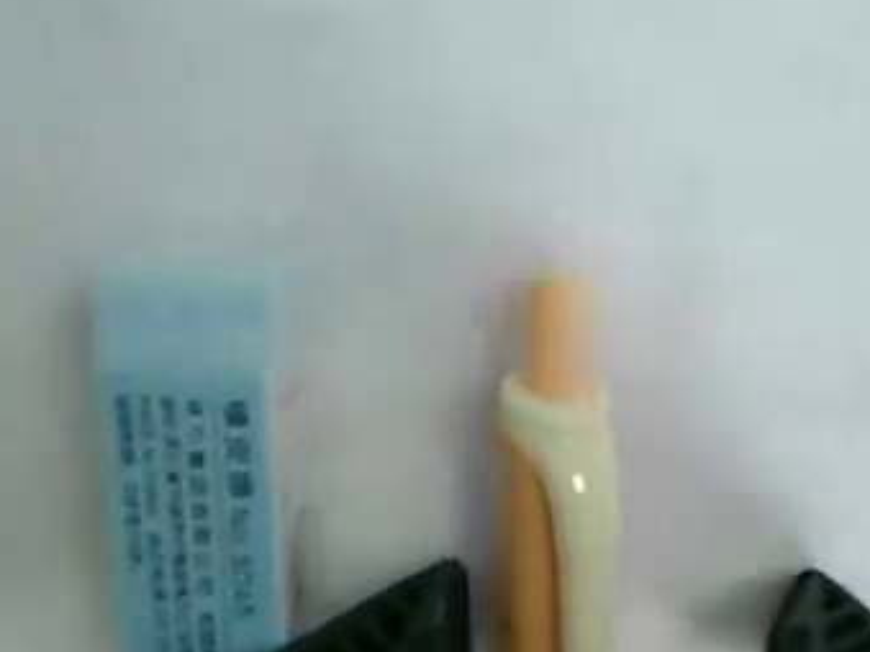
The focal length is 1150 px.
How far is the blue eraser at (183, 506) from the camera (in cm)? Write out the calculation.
Actual size ≈ 1.8 cm
Opposite edges: (106, 512), (272, 501)
Size in pixels = √((272 − 106)² + (512 − 501)²) = 166 px
Distance = focal length × actual size ÷ size in pixels = 1150 × 1.8 ÷ 166 = 12.5 cm
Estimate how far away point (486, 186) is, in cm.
12.4
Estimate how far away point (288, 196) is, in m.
0.122
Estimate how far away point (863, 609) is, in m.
0.118
